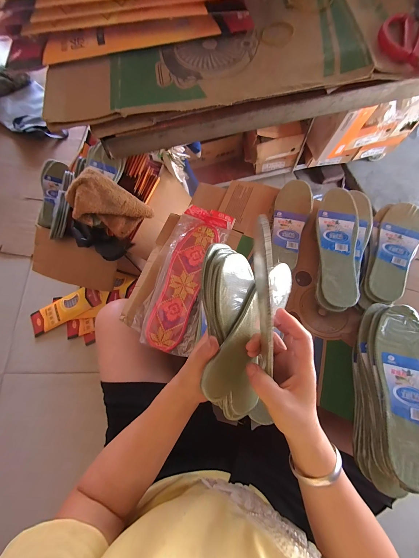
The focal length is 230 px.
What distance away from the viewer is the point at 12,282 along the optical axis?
1.017 metres

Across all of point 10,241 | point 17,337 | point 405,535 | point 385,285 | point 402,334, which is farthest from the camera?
point 10,241

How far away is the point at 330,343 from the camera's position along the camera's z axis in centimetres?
59.4

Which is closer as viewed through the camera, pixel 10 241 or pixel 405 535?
pixel 405 535

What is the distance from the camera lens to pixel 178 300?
0.425 meters

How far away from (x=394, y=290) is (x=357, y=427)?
0.242 metres

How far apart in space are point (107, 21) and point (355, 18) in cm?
28.0

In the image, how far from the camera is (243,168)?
1047 mm

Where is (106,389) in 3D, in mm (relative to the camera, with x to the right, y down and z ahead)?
(-222, 237, 489)

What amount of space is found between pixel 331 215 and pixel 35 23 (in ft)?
1.677

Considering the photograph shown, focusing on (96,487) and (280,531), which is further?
(96,487)

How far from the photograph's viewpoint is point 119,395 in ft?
1.554

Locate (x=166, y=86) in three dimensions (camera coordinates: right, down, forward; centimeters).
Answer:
(-4.9, -22.0, 26.1)

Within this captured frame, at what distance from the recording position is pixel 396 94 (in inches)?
11.53

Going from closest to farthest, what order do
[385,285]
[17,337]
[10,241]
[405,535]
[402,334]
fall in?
[402,334], [385,285], [405,535], [17,337], [10,241]

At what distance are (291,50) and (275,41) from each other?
2.5 centimetres

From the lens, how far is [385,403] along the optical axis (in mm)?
327

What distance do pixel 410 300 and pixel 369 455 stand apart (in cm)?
30.4

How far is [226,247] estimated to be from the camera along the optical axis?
33.0cm

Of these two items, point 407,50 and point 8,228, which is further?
point 8,228

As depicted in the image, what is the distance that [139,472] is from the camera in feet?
0.983

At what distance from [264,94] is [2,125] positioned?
1.637 metres

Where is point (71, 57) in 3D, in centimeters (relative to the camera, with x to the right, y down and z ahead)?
(-16.4, -26.2, 27.0)
